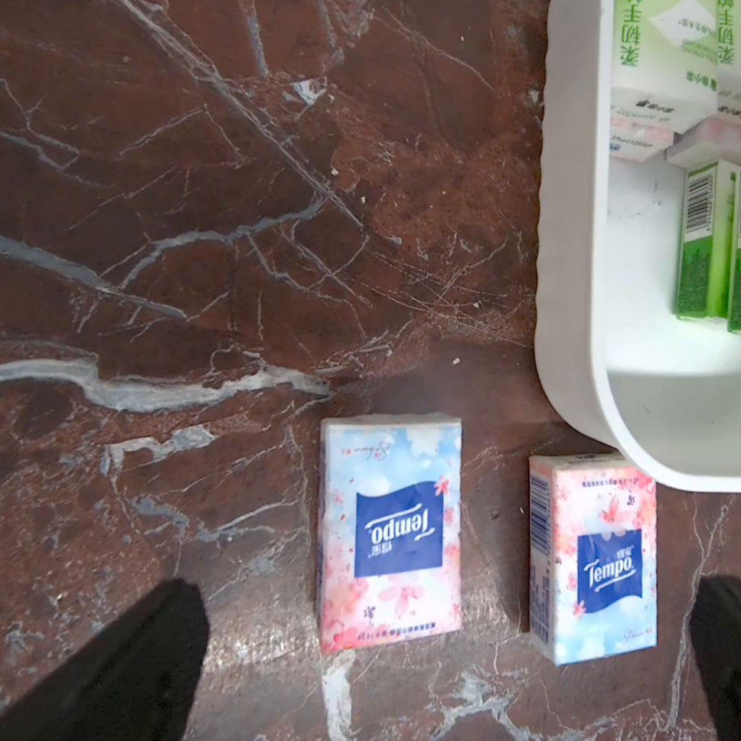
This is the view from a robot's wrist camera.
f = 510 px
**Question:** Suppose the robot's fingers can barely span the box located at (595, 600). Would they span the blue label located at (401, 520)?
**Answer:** yes

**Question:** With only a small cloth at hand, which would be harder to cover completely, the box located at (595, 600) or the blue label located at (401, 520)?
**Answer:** the box

